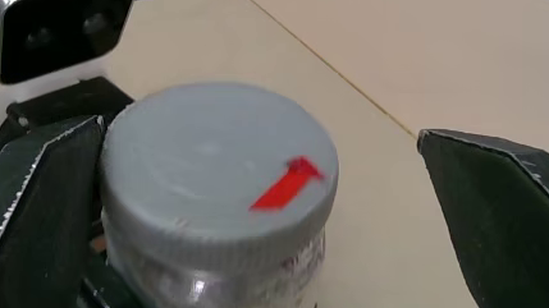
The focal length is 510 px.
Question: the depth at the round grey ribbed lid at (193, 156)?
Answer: 0.095 metres.

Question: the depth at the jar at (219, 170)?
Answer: 0.095 metres.

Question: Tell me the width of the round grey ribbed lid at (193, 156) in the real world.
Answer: 0.043 metres.

